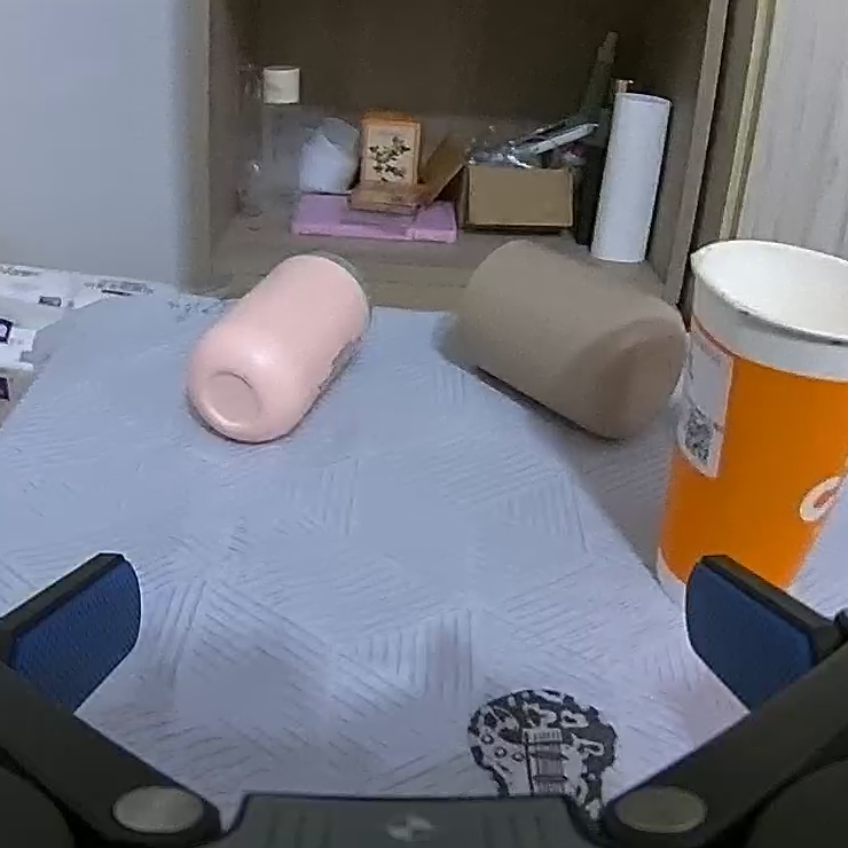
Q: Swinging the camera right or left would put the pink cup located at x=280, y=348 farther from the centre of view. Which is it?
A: right
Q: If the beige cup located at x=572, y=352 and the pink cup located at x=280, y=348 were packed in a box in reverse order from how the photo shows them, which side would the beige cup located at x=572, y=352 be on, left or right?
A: left
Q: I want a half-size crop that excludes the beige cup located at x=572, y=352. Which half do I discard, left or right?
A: right
